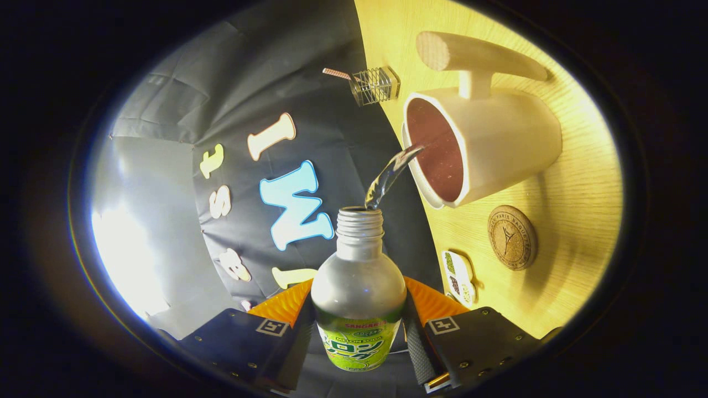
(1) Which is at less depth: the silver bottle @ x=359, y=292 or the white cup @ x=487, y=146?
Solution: The white cup.
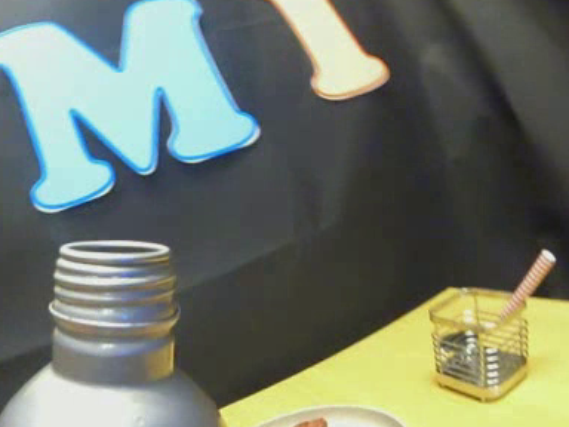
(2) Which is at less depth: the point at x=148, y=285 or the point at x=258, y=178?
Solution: The point at x=148, y=285.
